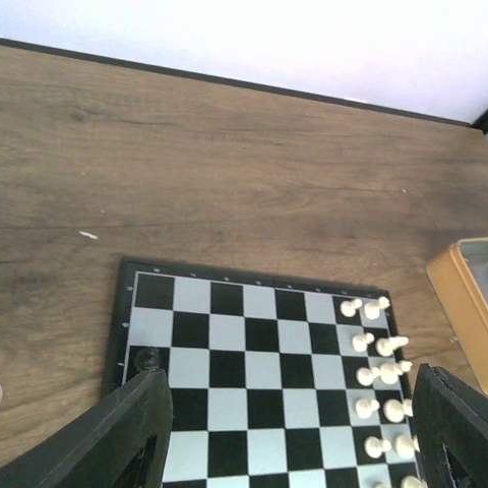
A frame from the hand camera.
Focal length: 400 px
[request] How would you describe where the white chessmen located at <375, 446> is, relative to the fingers, on all three gripper axes, in centimetres? Digits only. Count right and up and forward as positive.
[reply] [7.3, -23.1, 16.8]
[request] lateral offset of the board located at <260, 361> from the gripper fingers, in centimetres? Digits only. Count right as positive.
[reply] -2.7
[request] I want to know how far the black pawn located at <147, 358> is from the camera. (Unit: centimetres) Digits only.
[reply] 30.9
[request] Would you need to slide right to line up with the black pawn located at <147, 358>? (Y/N)
[reply] N
[request] Distance of the board located at <260, 361> from the lens, in centimetres? Digits only.
[reply] 34.6
